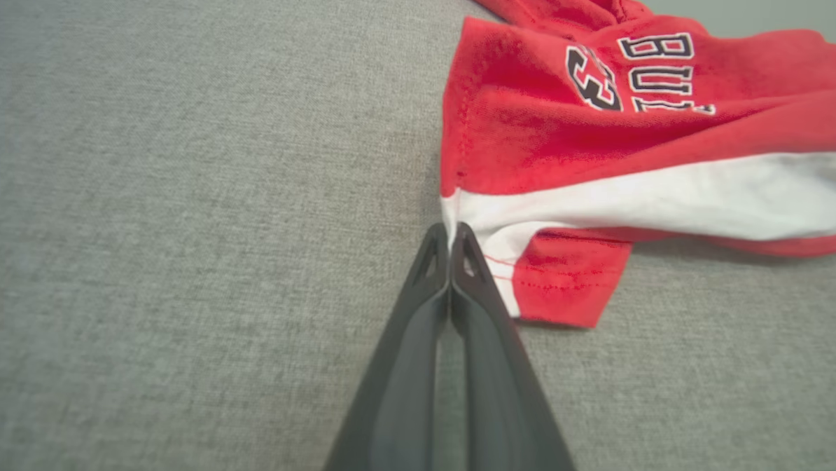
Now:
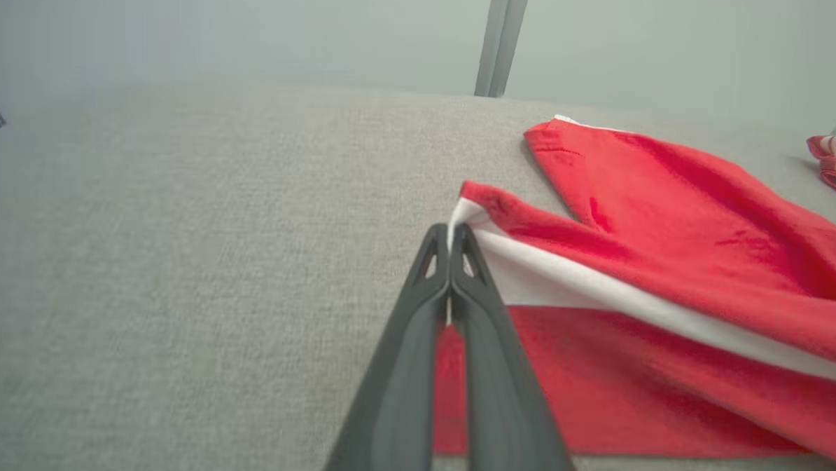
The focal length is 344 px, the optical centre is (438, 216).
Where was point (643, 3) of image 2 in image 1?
out of view
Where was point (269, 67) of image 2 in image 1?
out of view
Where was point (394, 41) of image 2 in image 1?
out of view
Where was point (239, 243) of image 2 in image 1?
[113, 174]
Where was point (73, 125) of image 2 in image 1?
out of view
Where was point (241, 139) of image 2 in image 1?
[175, 5]
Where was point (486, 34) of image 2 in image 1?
out of view
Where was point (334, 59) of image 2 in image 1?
out of view
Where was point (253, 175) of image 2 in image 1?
[175, 59]
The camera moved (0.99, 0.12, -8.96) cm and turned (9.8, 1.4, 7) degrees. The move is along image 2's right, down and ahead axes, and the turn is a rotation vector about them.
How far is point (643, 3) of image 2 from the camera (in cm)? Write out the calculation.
Same point in image 1: out of view, so can't triangulate
Depth ≈ 55.2 cm
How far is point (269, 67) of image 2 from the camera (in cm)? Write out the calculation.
Same point in image 1: out of view, so can't triangulate
Depth ≈ 59.2 cm
